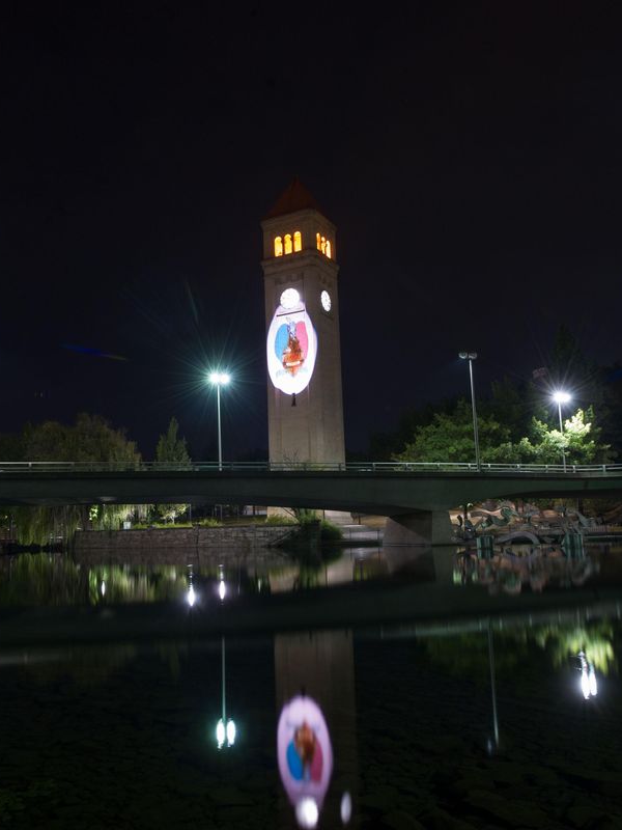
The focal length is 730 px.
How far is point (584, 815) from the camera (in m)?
6.06
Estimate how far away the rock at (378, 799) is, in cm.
649.6
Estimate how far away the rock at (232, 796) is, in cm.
667.6
